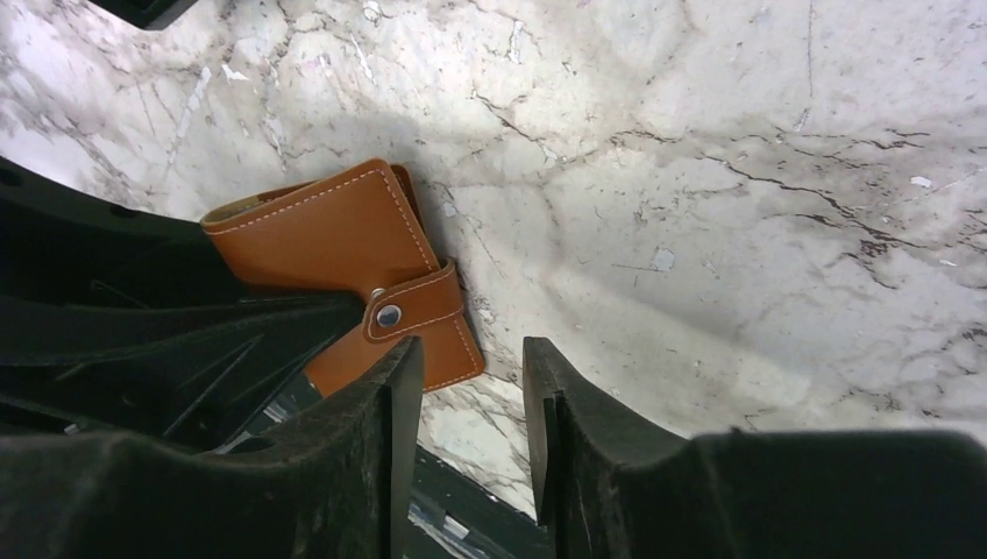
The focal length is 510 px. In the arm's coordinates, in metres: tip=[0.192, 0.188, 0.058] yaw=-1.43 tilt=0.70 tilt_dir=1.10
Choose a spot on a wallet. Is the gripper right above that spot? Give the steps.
Wallet: pixel (320, 235)
Spot straight below the gripper: (550, 282)
Offset right in the picture ≈ -0.068 m
Offset up in the picture ≈ 0.018 m
Picture right, in the arm's axes = (cos(yaw), sin(yaw)) = (cos(-1.43), sin(-1.43)) = (0.140, -0.990)
Picture up, in the arm's axes = (-sin(yaw), cos(yaw)) = (0.990, 0.140)
Move = offset right × picture right + offset up × picture up = -0.068 × (0.140, -0.990) + 0.018 × (0.990, 0.140) = (0.008, 0.070) m
New position = tip + move = (0.192, 0.188) + (0.008, 0.070) = (0.200, 0.258) m
Distance to move = √(0.008² + 0.070²) = 0.070 m
Lined up (within 0.02 m)? 0.070 ≥ 0.02, so no
